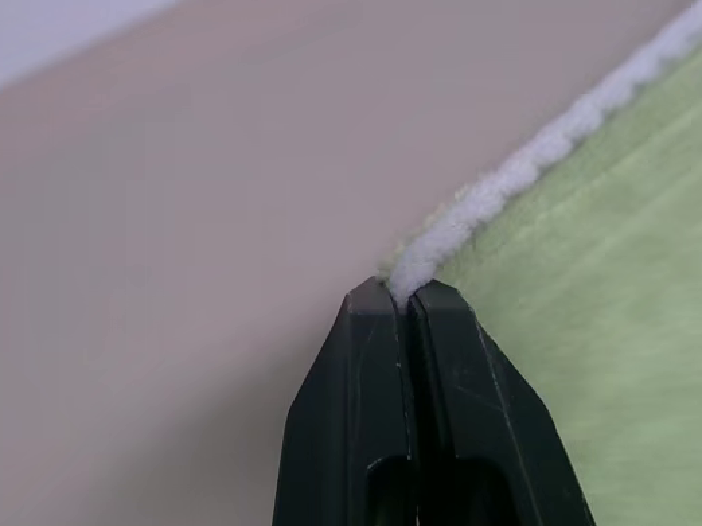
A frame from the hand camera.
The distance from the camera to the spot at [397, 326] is 77 millimetres.
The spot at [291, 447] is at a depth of 61 millimetres.
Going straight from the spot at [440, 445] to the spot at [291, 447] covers 17 millimetres.
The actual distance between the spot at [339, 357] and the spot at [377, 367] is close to 5 millimetres.
